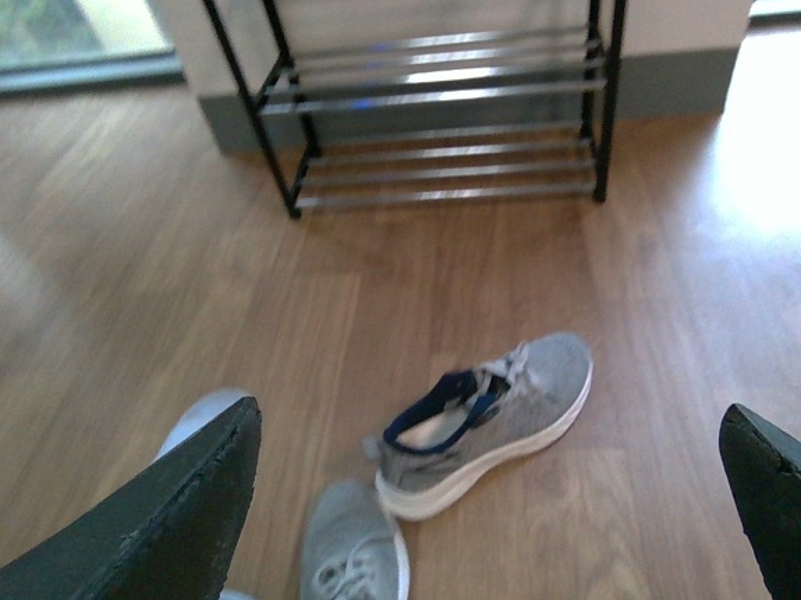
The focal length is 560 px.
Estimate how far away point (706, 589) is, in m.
0.48
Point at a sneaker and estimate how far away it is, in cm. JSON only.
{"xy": [499, 411], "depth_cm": 55.2}
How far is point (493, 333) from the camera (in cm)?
69.7
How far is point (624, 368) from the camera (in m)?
0.64
